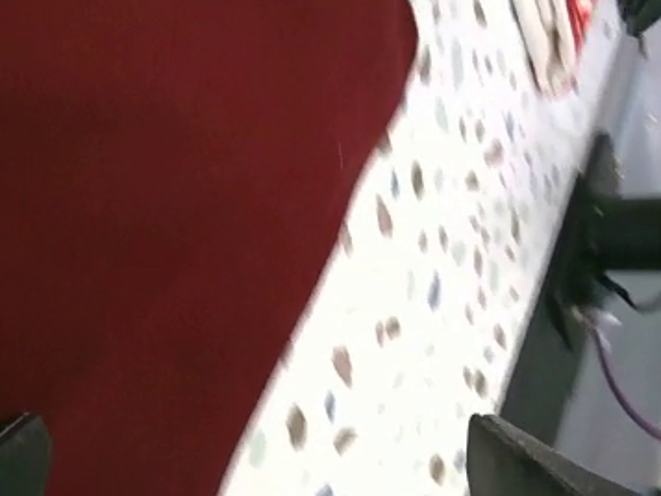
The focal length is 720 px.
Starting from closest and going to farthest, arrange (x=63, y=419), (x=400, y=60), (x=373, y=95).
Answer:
(x=63, y=419) → (x=373, y=95) → (x=400, y=60)

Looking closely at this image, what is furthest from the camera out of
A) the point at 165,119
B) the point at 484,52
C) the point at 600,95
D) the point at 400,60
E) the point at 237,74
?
the point at 600,95

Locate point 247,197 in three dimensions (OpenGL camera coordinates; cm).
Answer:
(-2.7, 1.6, -23.8)

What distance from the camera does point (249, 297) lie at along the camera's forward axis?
23.7 cm

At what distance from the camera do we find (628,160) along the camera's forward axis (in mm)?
751

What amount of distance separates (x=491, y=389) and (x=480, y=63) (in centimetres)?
19.7

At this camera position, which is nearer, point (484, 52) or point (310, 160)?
point (310, 160)

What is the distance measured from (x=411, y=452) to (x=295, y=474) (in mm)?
103

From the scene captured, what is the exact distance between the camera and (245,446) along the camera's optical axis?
9.93 inches

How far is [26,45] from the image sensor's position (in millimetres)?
168

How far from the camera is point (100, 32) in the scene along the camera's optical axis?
0.187 m

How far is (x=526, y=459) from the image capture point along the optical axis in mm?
112

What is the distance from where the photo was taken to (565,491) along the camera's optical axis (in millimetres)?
98

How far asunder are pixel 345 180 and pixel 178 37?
0.344 feet

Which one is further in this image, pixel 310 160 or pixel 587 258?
pixel 587 258

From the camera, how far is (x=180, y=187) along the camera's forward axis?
21.2 centimetres

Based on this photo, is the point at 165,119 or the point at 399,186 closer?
the point at 165,119

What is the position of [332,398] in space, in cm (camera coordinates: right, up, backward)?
(0.1, -6.4, -30.0)

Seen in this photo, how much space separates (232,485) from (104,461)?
0.073 m

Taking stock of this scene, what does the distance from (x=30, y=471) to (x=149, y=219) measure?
86 millimetres

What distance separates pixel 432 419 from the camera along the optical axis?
38.2cm

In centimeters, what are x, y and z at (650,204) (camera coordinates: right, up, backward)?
(24.7, 3.3, -57.3)

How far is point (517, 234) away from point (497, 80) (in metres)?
0.101
